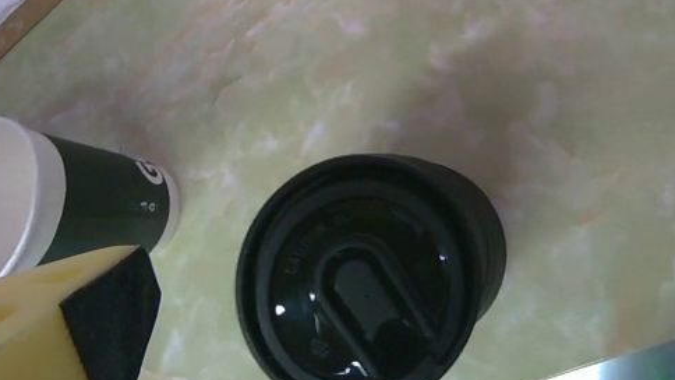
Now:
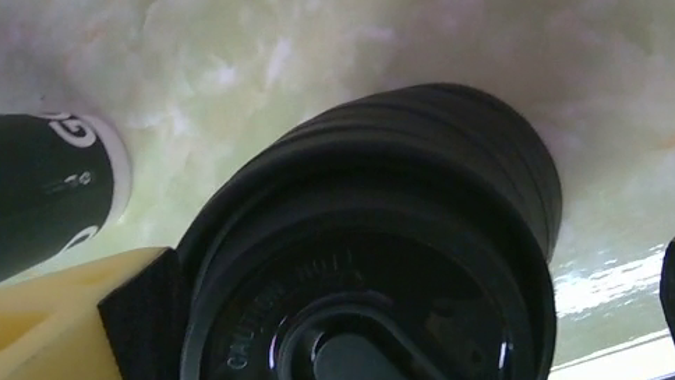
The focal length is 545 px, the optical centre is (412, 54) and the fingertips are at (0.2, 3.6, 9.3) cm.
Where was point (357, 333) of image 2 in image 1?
[360, 259]
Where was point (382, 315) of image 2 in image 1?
[375, 248]
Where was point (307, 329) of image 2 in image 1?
[332, 254]
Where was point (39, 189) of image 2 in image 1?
[122, 205]
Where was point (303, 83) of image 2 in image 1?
[328, 155]
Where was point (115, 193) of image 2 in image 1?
[166, 225]
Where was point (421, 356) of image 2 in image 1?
[395, 279]
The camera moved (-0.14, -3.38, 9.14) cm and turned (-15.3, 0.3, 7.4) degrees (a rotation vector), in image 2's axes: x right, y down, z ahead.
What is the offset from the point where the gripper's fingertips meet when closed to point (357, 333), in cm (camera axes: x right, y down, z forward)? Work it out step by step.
Same point in image 1: (360, 259)
Lens distortion: small
Without the rotation = (360, 259) rotated by (15.3, -0.3, -7.4) degrees = (377, 110)
Disparity in y = 110 - 333 = -223 px
Pixels from centre = 110 - 54 = 56 px
Depth = (focal length × move down - pixels from centre × move ahead) / disparity = (545 × (-3.38) - 56 × 9.14) / (-223) = (-1842.1 - 511.84) / (-223) = -2353.94 / (-223) = 10.6 cm
Right of the camera = (x - centre x) × depth / focal length = (357 - 412) × 10.6 / 545 = -1.1 cm
Down from the camera = (y - centre y) × depth / focal length = (333 - 54) × 10.6 / 545 = 5.4 cm
Offset = (right, down, depth) - fingertips = (-1.1, 5.4, 10.6) - (0.2, 3.6, 9.3) = (-1.3, 1.8, 1.3) cm
Would closing now pinch that exact spot? no
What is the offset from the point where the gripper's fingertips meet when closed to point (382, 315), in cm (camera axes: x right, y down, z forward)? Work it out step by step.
Same point in image 1: (375, 248)
Lens distortion: small
Without the rotation = (375, 248) rotated by (15.3, -0.3, -7.4) degrees = (389, 98)
Disparity in y = 98 - 315 = -217 px
Pixels from centre = 98 - 54 = 44 px
Depth = (focal length × move down - pixels from centre × move ahead) / disparity = (545 × (-3.38) - 44 × 9.14) / (-217) = (-1842.1 - 402.16) / (-217) = -2244.26 / (-217) = 10.3 cm
Right of the camera = (x - centre x) × depth / focal length = (382 - 412) × 10.3 / 545 = -0.6 cm
Down from the camera = (y - centre y) × depth / focal length = (315 - 54) × 10.3 / 545 = 4.9 cm
Offset = (right, down, depth) - fingertips = (-0.6, 4.9, 10.3) - (0.2, 3.6, 9.3) = (-0.8, 1.3, 1.0) cm
Would closing now pinch that exact spot? maybe
